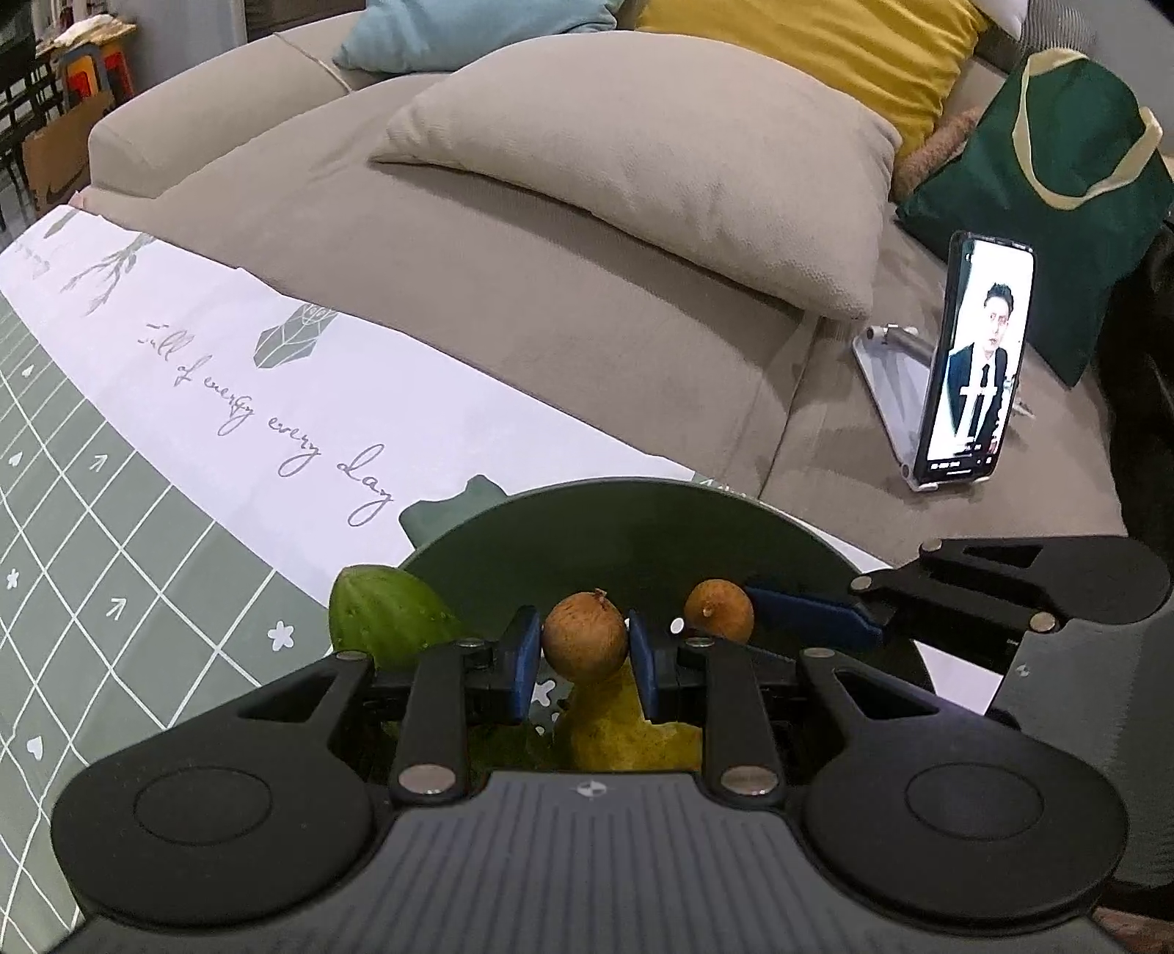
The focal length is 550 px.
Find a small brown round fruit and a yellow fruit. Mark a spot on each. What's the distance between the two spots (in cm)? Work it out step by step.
Small brown round fruit: at (585, 637), depth ≈ 14.3 cm
Yellow fruit: at (624, 726), depth ≈ 15.4 cm
Difference in the image plane ≈ 3.4 cm
Depth difference = 15.4 - 14.3 = 1.1 cm
Distance = √(difference in the image plane² + depth difference²) = √(3.4² + 1.1²) = 3.6 cm
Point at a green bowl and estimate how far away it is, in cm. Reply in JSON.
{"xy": [624, 529], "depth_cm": 18.9}
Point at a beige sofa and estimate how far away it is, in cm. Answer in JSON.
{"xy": [513, 293], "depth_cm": 33.8}
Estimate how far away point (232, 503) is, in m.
0.235
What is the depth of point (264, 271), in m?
0.333
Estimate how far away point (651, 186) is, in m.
0.324
